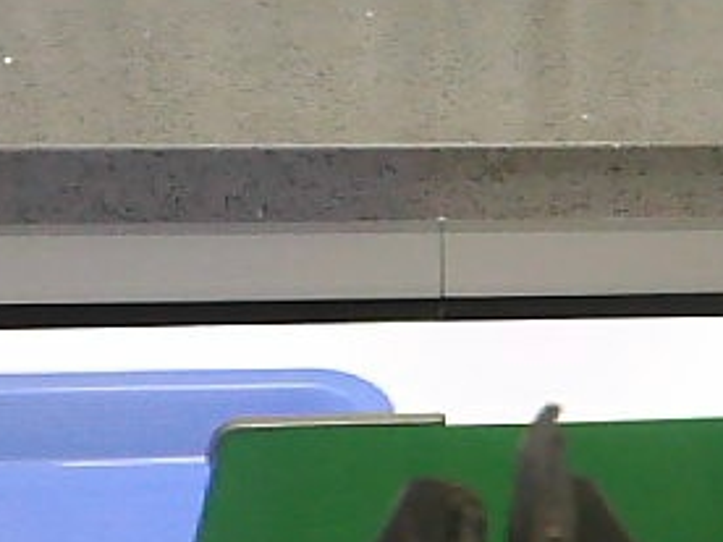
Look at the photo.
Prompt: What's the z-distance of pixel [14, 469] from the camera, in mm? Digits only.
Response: 544

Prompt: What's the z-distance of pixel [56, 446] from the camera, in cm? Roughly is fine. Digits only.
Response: 54

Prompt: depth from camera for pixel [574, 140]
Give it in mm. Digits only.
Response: 587

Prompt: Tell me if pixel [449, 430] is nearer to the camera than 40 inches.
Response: Yes.

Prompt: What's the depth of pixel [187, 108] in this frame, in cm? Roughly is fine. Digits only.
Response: 64

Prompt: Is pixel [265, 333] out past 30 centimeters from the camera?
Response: Yes.

